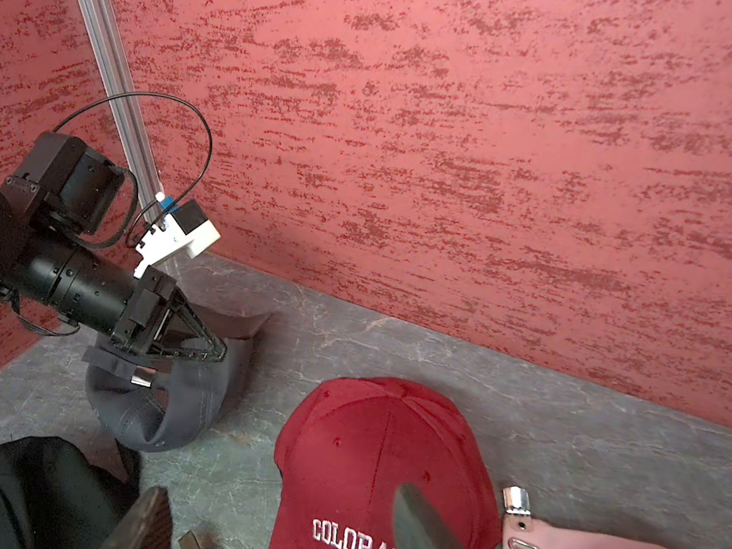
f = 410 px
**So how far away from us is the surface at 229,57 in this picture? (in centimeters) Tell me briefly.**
The surface at 229,57 lies at roughly 51.1 centimeters from the camera.

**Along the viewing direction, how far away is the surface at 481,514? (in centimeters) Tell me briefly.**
From where the picture was taken, the surface at 481,514 is about 34.4 centimeters away.

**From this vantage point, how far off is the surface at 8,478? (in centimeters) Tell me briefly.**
The camera sees the surface at 8,478 at a depth of 27.6 centimeters.

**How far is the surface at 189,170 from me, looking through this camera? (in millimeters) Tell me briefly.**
From the lens, the surface at 189,170 is about 658 millimeters away.

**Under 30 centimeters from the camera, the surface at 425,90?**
No.

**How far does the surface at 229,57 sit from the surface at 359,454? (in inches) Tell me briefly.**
As the crow flies, the surface at 359,454 to the surface at 229,57 is 18.5 inches.

